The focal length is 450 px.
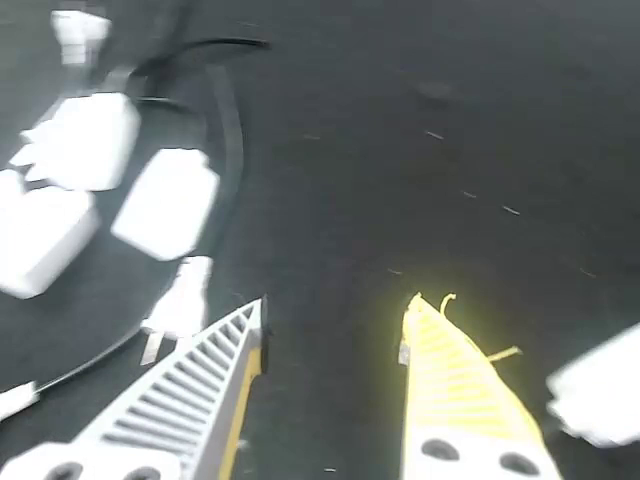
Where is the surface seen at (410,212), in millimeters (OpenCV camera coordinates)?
(55, -11, 244)

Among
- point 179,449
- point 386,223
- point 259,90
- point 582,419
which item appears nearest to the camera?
point 179,449

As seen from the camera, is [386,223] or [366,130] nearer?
[386,223]

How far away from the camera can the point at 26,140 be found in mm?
257

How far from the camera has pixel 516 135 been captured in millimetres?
275

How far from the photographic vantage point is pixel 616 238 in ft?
0.780

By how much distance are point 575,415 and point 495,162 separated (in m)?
0.140

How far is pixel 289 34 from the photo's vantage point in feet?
1.057

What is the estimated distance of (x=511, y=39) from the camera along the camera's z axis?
0.323 metres

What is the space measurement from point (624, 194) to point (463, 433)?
23.6cm

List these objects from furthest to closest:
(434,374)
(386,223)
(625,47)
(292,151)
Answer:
1. (625,47)
2. (292,151)
3. (386,223)
4. (434,374)

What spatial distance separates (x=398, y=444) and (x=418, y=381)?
4.19 inches

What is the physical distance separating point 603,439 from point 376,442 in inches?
3.52

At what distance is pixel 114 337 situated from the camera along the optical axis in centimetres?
20.4

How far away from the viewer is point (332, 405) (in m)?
0.192

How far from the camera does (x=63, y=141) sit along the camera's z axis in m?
0.223

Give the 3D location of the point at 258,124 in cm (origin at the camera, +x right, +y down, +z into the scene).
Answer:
(-3.0, -6.6, 27.5)

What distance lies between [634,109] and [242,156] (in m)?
0.248

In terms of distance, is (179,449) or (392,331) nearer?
(179,449)

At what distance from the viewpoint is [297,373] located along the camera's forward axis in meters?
0.198

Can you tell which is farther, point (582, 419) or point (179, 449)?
point (582, 419)

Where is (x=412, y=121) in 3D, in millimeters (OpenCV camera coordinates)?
(64, -68, 279)

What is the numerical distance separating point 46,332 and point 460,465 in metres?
0.194
